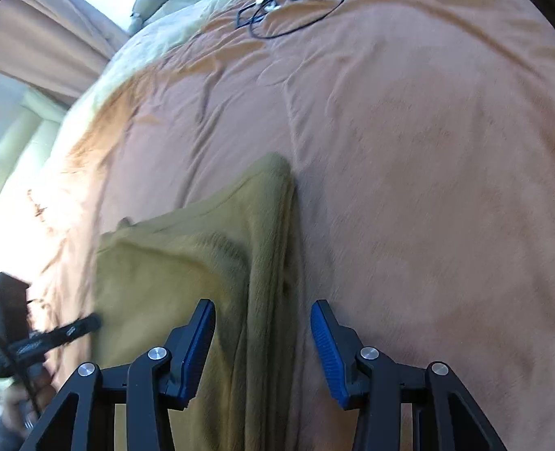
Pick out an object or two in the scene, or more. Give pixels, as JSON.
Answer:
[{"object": "pale green blanket", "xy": [167, 20]}]

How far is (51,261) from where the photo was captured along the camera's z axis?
2.187 feet

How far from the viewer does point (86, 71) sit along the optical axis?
0.896 m

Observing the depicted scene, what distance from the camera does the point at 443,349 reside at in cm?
12.4

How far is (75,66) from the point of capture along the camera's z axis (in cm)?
84.7

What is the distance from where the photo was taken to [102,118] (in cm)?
65.3

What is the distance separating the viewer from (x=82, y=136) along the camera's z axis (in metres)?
0.698

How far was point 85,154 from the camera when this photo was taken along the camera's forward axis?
2.313 feet
